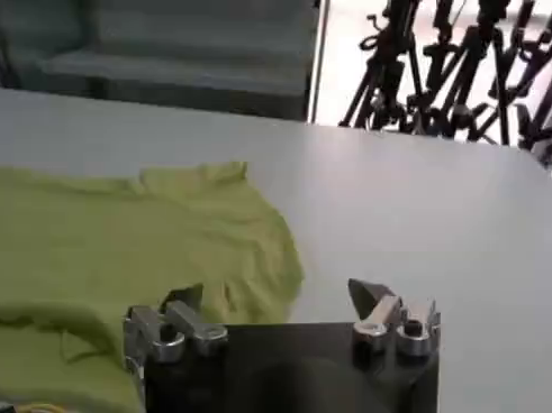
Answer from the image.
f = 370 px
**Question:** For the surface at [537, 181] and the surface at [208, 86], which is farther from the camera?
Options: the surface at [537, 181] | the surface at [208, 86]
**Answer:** the surface at [208, 86]

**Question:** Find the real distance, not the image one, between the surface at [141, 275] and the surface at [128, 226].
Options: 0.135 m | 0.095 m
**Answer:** 0.095 m

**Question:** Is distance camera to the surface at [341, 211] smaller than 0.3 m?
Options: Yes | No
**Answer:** No

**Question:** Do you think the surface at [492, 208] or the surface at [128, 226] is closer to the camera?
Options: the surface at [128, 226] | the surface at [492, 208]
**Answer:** the surface at [128, 226]

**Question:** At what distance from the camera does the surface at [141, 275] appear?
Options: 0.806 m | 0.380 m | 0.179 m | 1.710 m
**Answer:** 0.380 m

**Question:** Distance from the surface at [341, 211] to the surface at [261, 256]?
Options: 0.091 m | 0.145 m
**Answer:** 0.145 m

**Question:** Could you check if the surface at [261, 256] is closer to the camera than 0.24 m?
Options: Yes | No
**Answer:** No

